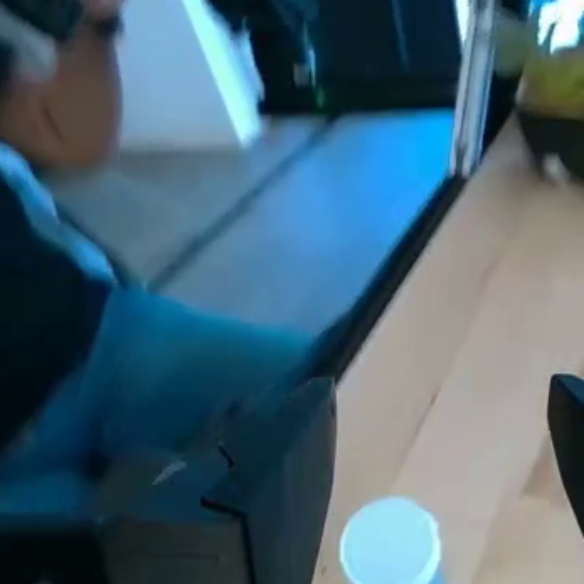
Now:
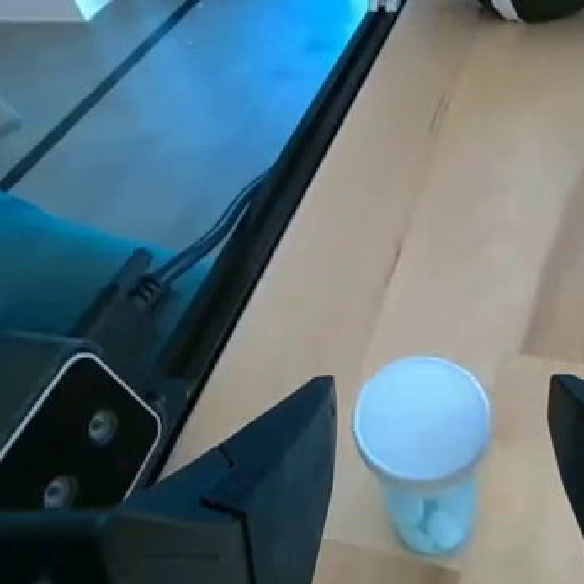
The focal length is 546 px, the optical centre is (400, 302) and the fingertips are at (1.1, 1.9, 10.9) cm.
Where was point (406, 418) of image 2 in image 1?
[383, 548]
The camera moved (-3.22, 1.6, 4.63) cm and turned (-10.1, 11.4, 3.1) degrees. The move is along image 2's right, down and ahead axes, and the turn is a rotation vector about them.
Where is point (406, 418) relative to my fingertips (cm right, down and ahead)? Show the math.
Match in image 1: (383, 548)
Lens distortion: small
With the camera's turn undone = (383, 548) rotated by (10.1, -11.4, -3.1) degrees = (287, 447)
Parallax in x = 287 - 406 = -119 px
Pixels from centre = 287 - 400 = -113 px
Depth = (focal length * move right - pixels from centre * move ahead) / parallax = (546 * (-3.22) - (-113) * 4.63) / (-119) = (-1758.12 - (-523.19)) / (-119) = -1234.93 / (-119) = 10.4 cm
Right of the camera = (x - centre x) * depth / focal length = (406 - 400) * 10.4 / 546 = 0.1 cm
Down from the camera = (y - centre y) * depth / focal length = (418 - 302) * 10.4 / 546 = 2.2 cm
Offset = (right, down, depth) - fingertips = (0.1, 2.2, 10.4) - (1.1, 1.9, 10.9) = (-1.0, 0.3, -0.5) cm
Is that point where the fingertips would close? yes
